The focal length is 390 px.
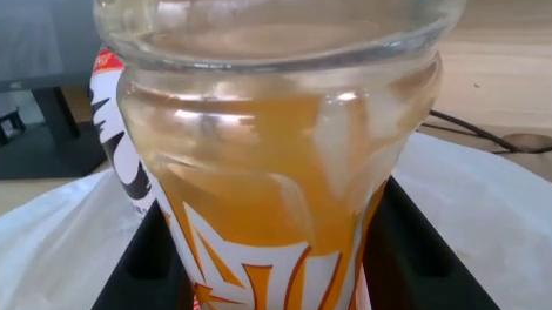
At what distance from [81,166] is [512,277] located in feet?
1.613

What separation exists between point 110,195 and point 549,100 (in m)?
0.424

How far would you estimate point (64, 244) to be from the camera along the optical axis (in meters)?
0.240

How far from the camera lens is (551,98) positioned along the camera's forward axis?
410mm

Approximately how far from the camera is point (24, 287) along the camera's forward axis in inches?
8.57

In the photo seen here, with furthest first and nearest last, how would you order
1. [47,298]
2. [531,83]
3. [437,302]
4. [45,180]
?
[45,180], [531,83], [47,298], [437,302]

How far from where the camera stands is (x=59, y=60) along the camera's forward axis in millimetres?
494

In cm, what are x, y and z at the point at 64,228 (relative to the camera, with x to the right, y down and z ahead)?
(-13.8, 4.8, 24.0)

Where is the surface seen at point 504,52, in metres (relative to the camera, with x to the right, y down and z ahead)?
(0.228, -0.103, 0.412)

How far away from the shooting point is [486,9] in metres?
0.403

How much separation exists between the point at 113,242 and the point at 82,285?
3.5 centimetres

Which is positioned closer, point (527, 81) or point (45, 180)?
point (527, 81)

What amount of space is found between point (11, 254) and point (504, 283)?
0.258 meters

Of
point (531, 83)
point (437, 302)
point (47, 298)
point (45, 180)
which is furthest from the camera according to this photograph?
point (45, 180)

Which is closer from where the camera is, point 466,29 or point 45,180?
point 466,29

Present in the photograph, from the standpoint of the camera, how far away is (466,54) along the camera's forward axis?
42.7cm

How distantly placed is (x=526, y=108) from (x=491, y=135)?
0.043 m

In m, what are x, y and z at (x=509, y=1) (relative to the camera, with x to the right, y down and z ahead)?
(0.220, -0.145, 0.392)

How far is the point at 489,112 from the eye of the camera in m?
0.441

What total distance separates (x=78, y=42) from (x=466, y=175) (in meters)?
0.476

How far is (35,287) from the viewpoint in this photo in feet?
0.730

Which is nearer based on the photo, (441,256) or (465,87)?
(441,256)

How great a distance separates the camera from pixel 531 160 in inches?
15.26
